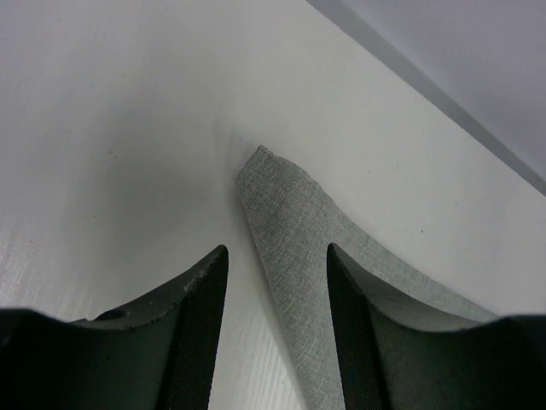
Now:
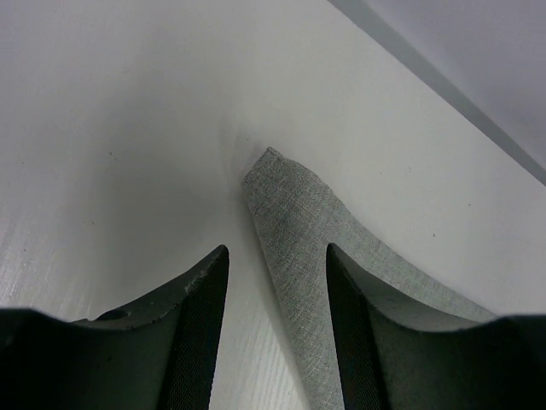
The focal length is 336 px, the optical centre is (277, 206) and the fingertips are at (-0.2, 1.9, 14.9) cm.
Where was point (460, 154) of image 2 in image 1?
[447, 154]
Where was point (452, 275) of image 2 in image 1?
[441, 271]
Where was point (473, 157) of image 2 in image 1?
[460, 158]
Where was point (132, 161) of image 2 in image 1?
[131, 160]
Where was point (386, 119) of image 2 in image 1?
[374, 120]
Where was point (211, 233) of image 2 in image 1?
[205, 228]
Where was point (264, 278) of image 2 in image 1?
[257, 269]
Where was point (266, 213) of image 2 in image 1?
[258, 208]
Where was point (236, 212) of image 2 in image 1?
[230, 207]
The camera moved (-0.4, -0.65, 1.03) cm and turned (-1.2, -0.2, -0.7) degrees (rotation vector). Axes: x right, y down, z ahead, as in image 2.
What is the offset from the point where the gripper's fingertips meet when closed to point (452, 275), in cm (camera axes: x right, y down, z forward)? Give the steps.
Same point in image 1: (441, 271)
Lens distortion: small
Corrected for the turn = (441, 271) rotated by (1.2, 0.2, 0.7) degrees = (441, 266)
Parallax in x = 441 - 452 = -11 px
Pixels from centre = 441 - 277 = 164 px
Depth = (focal length * move right - pixels from centre * move ahead) / parallax = (336 * (-0.4) - 164 * 1.03) / (-11) = (-134.4 - 168.92) / (-11) = -303.32 / (-11) = 27.6 cm
Right of the camera ~ 14.6 cm
Down from the camera ~ 5.7 cm
From the fingertips = (right, down, depth) - fingertips = (14.6, 5.7, 27.6) - (-0.2, 1.9, 14.9) = (14.8, 3.8, 12.7) cm
If I closed now, would that point be between the fingertips? no
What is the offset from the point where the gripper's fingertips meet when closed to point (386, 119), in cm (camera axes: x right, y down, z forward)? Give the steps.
Same point in image 1: (374, 120)
Lens distortion: small
Corrected for the turn = (374, 120) rotated by (1.2, 0.2, 0.7) degrees = (377, 114)
Parallax in x = 377 - 386 = -9 px, too small to triangulate
Estimated depth ~ 22.9 cm
Right of the camera = (x - centre x) * depth / focal length = (386 - 277) * 22.9 / 336 = 7.4 cm
Down from the camera = (y - centre y) * depth / focal length = (119 - 206) * 22.9 / 336 = -5.9 cm
From the fingertips = (right, down, depth) - fingertips = (7.4, -5.9, 22.9) - (-0.2, 1.9, 14.9) = (7.6, -7.8, 8.0) cm
If I closed now, would that point be between the fingertips? no
